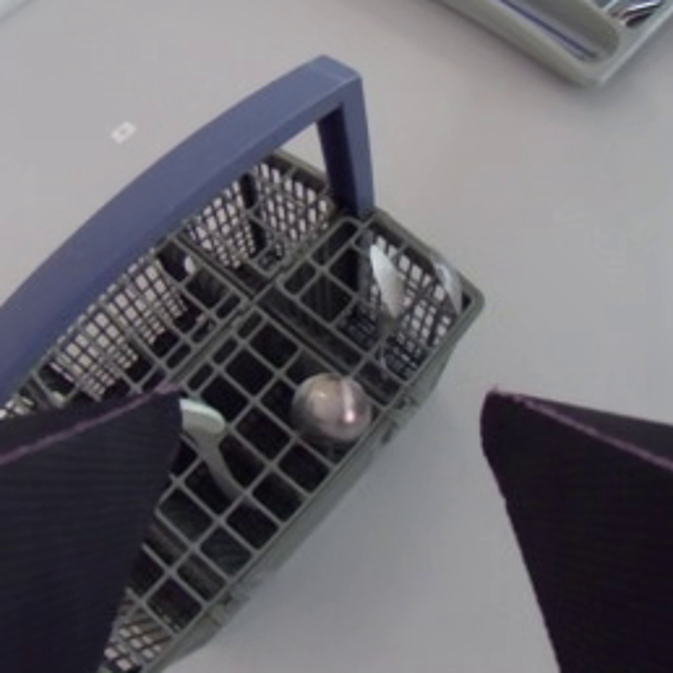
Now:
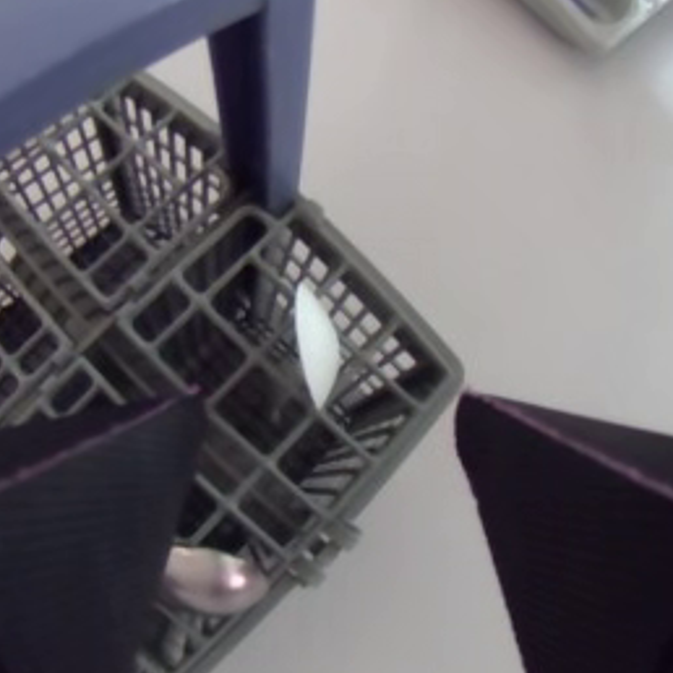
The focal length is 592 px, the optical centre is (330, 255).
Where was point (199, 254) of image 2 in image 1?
[319, 245]
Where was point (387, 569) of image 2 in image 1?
[465, 493]
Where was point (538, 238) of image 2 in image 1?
[560, 237]
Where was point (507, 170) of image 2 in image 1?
[530, 190]
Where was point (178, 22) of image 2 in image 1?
[294, 108]
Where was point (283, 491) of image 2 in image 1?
[369, 368]
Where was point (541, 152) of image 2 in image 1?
[557, 172]
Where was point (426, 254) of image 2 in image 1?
[473, 258]
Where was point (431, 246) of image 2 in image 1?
[476, 252]
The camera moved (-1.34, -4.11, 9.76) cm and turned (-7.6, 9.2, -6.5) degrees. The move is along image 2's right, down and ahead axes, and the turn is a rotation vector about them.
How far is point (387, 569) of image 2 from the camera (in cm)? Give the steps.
Same point in image 1: (465, 493)
Lens distortion: too large to triangulate
Depth by eye ≈ 23.2 cm
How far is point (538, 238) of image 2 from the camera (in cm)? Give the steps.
Same point in image 1: (560, 237)
Lens distortion: too large to triangulate
Depth by eye ≈ 30.5 cm
